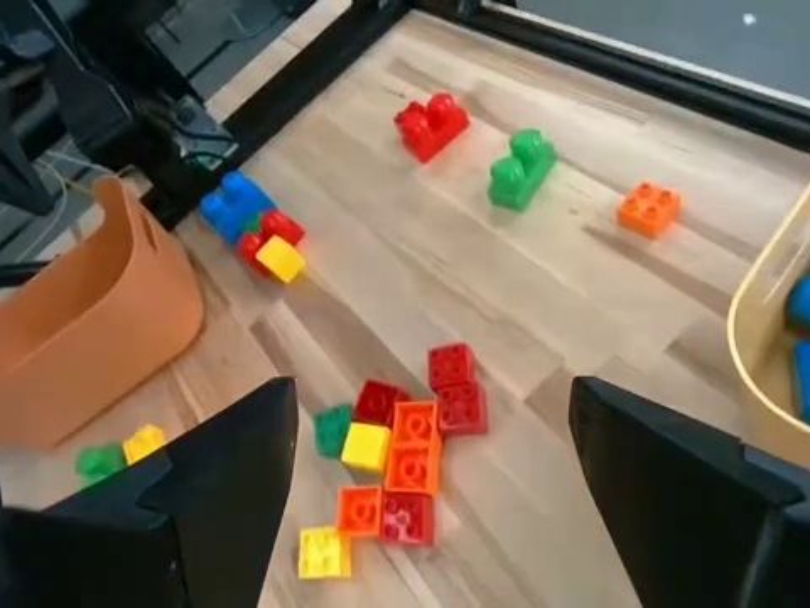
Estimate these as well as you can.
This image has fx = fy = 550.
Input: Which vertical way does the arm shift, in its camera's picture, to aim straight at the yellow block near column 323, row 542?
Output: down
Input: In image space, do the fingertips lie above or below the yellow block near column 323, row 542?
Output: above
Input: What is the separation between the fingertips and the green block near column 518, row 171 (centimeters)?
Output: about 38.2 centimetres
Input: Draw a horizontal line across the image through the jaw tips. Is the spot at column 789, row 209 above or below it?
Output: above
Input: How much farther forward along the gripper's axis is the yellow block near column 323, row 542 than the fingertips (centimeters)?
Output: about 20.4 centimetres
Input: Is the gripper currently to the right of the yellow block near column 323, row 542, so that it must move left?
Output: yes
